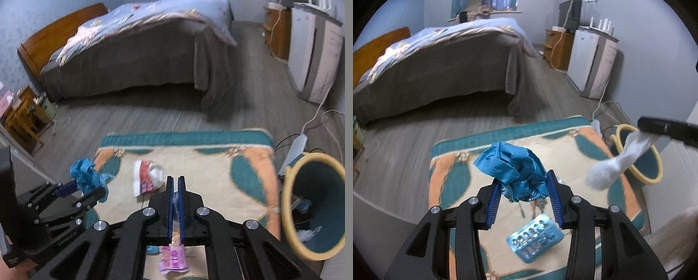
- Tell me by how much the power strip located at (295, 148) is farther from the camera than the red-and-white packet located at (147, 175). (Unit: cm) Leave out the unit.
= 13.0
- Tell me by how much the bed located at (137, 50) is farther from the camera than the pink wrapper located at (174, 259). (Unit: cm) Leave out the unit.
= 48.2
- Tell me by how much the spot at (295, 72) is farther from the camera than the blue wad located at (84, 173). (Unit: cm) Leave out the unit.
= 53.6
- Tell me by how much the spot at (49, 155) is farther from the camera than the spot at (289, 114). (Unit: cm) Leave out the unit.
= 28.6
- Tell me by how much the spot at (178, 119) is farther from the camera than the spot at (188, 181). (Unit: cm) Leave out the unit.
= 46.1
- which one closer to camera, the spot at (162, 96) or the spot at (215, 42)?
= spot at (215, 42)
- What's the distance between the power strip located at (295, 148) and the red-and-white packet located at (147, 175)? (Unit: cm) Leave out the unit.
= 59.0
